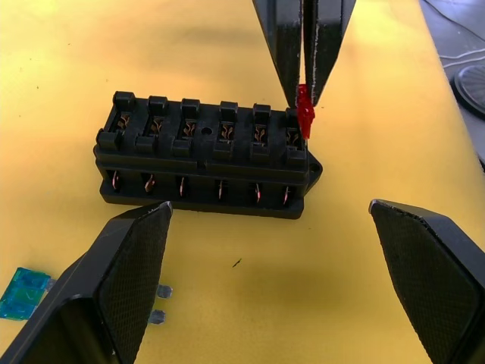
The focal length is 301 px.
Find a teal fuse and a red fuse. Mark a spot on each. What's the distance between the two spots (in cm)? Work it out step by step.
Teal fuse: at (23, 291), depth ≈ 11.4 cm
Red fuse: at (305, 112), depth ≈ 11.9 cm
Offset across the image ≈ 12.9 cm
Depth offset = 11.9 - 11.4 = 0.5 cm
Straight-line distance = sqrt(offset across the image^2 + depth offset^2) = sqrt(12.9^2 + 0.5^2) = 12.9 cm
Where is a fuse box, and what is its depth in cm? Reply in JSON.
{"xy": [204, 155], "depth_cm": 12.9}
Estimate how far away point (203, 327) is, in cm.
11.5
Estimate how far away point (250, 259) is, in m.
0.131
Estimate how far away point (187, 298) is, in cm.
12.1
